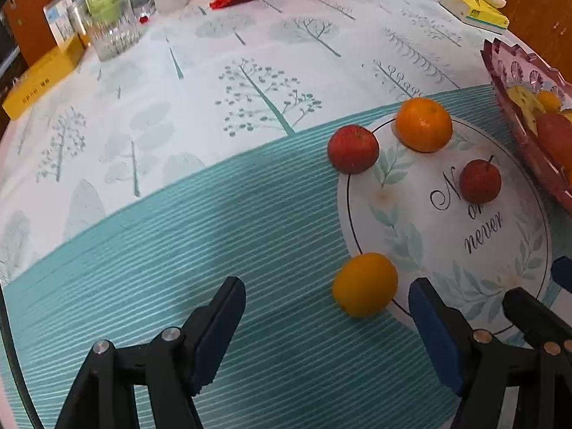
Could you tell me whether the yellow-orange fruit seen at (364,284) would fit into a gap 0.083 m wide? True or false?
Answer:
true
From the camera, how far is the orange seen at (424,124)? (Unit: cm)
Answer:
18 cm
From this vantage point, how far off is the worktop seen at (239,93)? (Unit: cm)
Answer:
21 cm
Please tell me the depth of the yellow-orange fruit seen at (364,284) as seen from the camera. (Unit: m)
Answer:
0.12 m
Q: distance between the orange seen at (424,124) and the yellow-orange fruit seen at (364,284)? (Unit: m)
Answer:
0.12 m
